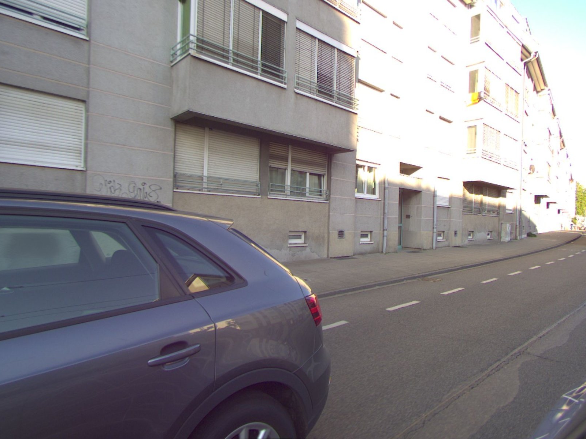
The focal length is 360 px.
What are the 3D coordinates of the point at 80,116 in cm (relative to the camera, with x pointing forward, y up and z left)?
(699, 195, 417)

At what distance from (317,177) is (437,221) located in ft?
24.2

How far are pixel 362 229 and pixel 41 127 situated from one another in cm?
998

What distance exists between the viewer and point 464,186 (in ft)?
62.4

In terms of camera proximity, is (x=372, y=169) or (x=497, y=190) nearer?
(x=372, y=169)

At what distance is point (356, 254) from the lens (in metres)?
12.6

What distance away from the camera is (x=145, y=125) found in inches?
305

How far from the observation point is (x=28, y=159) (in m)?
6.43

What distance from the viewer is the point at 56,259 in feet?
6.47

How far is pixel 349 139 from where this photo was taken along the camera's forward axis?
11.0 metres

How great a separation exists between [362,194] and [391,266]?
11.8ft

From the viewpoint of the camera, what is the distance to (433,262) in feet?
37.8

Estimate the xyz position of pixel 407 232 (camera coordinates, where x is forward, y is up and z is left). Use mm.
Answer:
(16409, -562, -5129)

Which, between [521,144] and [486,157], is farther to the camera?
[521,144]

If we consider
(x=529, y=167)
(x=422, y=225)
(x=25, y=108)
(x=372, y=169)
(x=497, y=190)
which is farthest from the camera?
(x=529, y=167)

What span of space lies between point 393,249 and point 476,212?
824 cm

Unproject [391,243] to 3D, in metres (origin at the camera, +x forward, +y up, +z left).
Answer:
(14.26, -0.91, -3.83)

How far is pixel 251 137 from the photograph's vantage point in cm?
984

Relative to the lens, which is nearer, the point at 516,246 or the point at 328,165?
the point at 328,165

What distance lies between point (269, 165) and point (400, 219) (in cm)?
869

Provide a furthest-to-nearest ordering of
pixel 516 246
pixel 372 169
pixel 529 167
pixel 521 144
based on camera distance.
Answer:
pixel 529 167 > pixel 521 144 > pixel 516 246 > pixel 372 169

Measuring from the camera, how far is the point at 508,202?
22.9m

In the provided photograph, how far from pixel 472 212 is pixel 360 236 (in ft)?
31.8
